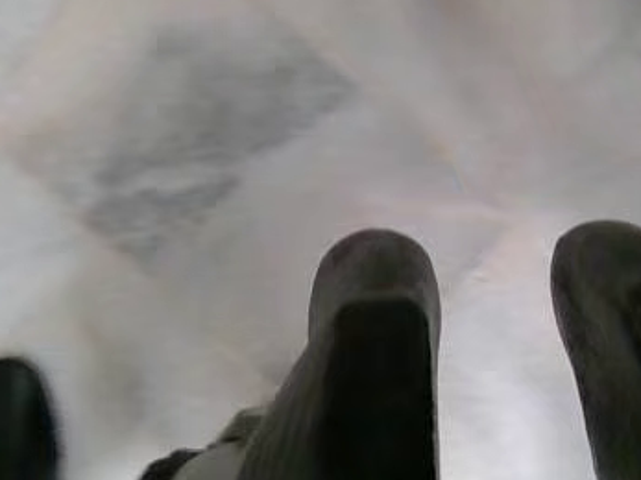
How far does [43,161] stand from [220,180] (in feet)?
0.512

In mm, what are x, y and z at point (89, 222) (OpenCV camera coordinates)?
(-201, -16, 675)

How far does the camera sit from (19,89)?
0.682 meters

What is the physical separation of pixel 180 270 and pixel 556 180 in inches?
13.62

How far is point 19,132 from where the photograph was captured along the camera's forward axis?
681mm

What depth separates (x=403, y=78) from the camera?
2.184ft

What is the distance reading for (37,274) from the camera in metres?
0.676

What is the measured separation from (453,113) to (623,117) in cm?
15.8

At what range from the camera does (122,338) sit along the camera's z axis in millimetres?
671

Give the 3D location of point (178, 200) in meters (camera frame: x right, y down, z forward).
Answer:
(-0.124, -0.035, 0.672)

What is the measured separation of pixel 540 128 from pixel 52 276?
452 millimetres

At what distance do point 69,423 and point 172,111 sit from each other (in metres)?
0.286

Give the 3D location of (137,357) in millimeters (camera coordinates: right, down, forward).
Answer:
(-157, 102, 670)

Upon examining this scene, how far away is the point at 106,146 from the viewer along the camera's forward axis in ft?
2.219

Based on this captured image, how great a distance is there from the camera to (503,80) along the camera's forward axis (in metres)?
0.662

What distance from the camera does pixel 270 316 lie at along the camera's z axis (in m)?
0.665

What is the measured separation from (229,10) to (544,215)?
33.8 cm

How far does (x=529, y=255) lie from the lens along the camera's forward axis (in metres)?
0.658
